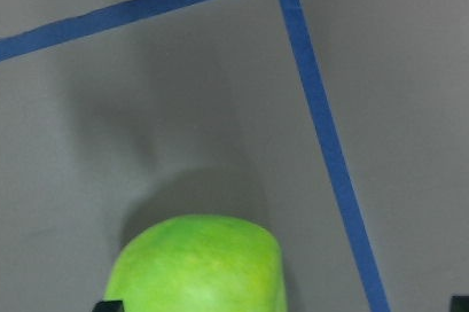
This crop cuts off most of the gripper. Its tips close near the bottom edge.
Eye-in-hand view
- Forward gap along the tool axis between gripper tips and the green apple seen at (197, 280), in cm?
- 2.9 centimetres
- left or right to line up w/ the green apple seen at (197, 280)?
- Left
